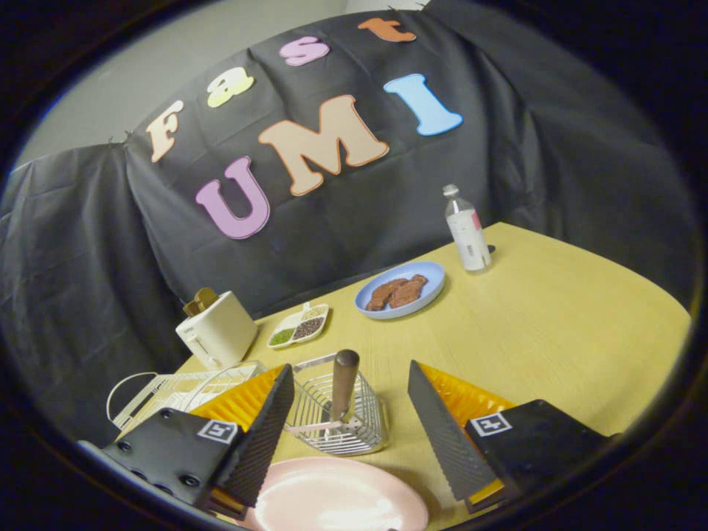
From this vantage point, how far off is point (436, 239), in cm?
Roughly 71.9 centimetres

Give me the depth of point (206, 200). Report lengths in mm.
Roughly 788 millimetres

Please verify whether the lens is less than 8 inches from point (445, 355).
No

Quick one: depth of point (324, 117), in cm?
Roughly 65.4 centimetres

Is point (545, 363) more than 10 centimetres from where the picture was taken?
Yes

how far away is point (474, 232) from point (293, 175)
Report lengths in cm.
Roughly 60.6 centimetres

